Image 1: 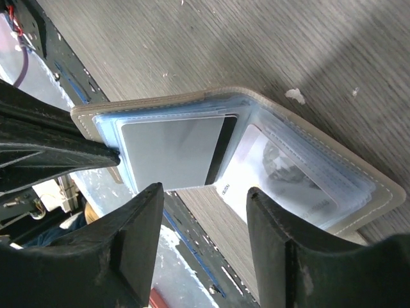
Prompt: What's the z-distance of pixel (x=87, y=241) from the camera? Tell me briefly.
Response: Around 7.5 cm.

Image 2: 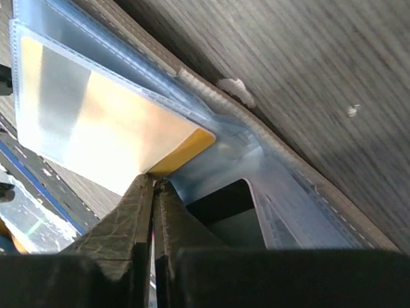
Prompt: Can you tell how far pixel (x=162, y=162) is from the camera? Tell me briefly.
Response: Maybe 12.3 cm.

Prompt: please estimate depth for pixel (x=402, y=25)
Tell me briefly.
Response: 6.4 cm.

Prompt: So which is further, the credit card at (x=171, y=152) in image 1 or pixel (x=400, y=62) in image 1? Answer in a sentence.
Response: The farther one is the credit card at (x=171, y=152) in image 1.

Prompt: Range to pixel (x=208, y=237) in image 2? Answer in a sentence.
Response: That's 9.1 cm.

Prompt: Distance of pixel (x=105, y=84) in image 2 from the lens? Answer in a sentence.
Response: The depth is 10.2 cm.

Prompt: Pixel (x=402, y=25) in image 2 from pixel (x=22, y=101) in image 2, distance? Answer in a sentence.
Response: The distance is about 11.1 cm.

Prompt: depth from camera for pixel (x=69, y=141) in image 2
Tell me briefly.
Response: 13.8 cm.

